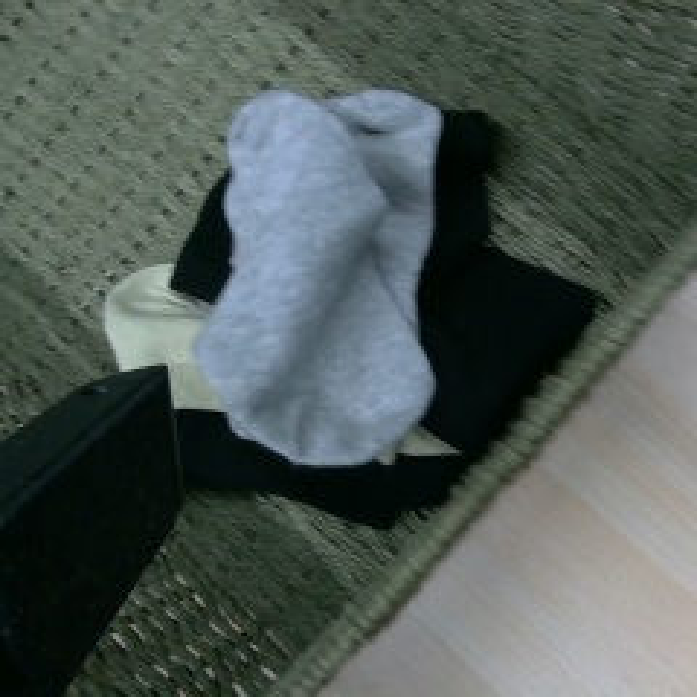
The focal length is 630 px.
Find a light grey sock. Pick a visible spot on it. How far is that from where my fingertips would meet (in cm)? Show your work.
Where the fingertips would meet: at (478, 396), depth ~ 11.2 cm
Light grey sock: at (309, 347), depth ~ 20.8 cm
Forward = object depth - fingertip depth = 20.8 - 11.2 = 9.6 cm
Right of the fingertips ~ -4.8 cm
Down from the fingertips ~ -0.9 cm
Distance = sqrt(forward**2 + right**2 + down**2) = sqrt(9.6**2 + (-4.8)**2 + (-0.9)**2) = 10.8 cm
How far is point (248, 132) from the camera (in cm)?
21.1
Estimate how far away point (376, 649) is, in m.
0.26
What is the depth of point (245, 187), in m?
0.21
